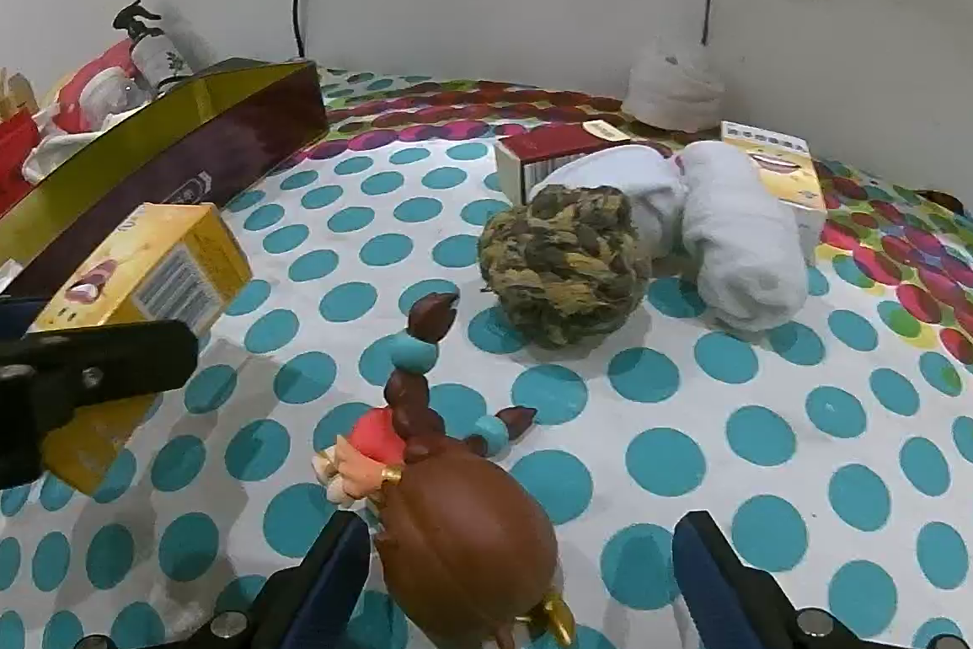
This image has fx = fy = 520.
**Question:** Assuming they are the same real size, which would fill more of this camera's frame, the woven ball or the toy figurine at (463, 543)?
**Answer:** the toy figurine

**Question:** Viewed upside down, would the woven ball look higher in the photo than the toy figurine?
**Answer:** no

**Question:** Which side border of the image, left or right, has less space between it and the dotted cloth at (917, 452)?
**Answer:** right

